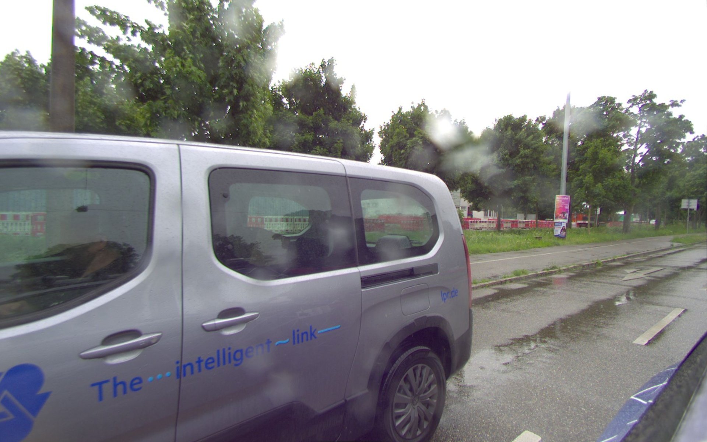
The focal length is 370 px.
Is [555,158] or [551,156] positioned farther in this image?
[555,158]

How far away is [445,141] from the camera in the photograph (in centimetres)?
1279

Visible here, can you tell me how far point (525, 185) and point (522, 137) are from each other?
12.5 ft

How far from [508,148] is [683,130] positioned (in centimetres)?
1301

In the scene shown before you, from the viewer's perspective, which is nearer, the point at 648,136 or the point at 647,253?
the point at 647,253

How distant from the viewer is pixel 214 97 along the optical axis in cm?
165

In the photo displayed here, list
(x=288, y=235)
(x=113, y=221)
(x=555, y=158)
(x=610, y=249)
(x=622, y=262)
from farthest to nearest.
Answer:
1. (x=555, y=158)
2. (x=610, y=249)
3. (x=622, y=262)
4. (x=288, y=235)
5. (x=113, y=221)

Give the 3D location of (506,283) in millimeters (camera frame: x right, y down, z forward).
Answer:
(3759, 1515, 8713)

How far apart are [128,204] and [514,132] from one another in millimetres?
33376

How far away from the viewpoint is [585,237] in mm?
23920

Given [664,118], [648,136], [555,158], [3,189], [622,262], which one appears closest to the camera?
[3,189]

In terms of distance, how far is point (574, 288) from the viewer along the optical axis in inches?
322

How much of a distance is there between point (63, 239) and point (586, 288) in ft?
30.8

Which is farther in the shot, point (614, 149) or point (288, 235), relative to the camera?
point (614, 149)

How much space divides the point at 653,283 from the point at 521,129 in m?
25.3

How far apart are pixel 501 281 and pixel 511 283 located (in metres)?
0.22

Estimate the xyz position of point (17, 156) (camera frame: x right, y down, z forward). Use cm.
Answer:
(-108, -19, 119)

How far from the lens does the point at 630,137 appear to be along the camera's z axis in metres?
35.8

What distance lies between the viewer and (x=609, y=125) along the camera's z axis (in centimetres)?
3140

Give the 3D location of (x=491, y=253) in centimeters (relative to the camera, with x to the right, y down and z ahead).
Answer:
(572, 141, 1471)

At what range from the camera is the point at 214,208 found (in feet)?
4.91

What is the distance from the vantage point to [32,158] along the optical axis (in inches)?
47.4

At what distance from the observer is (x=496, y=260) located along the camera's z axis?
1201 cm
